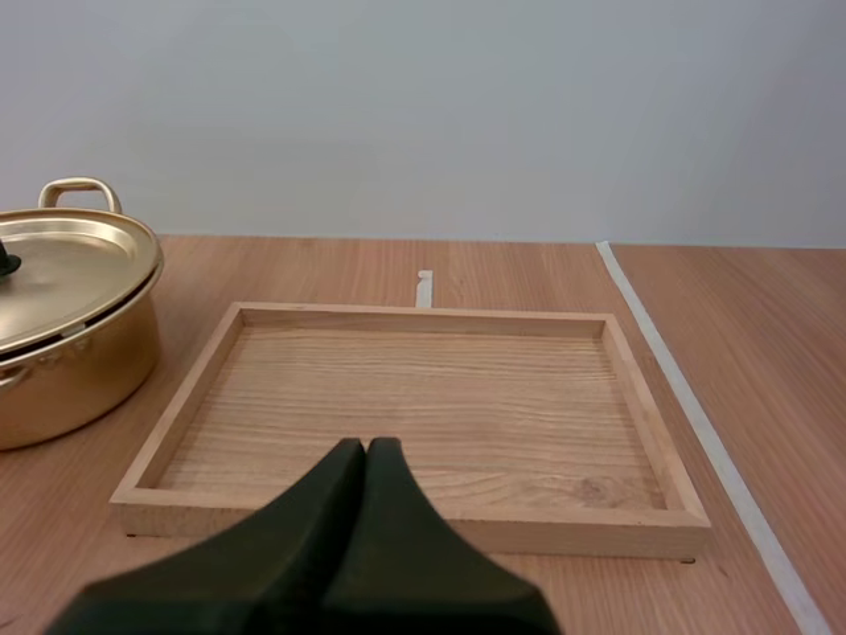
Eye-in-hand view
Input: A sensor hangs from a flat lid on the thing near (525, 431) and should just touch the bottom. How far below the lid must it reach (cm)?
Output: 1.6 cm
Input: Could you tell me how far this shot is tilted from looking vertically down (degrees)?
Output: 55 degrees
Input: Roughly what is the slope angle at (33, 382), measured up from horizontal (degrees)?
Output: 75 degrees
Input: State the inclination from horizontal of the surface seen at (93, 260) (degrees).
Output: 10 degrees
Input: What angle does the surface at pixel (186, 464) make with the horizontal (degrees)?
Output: 2 degrees
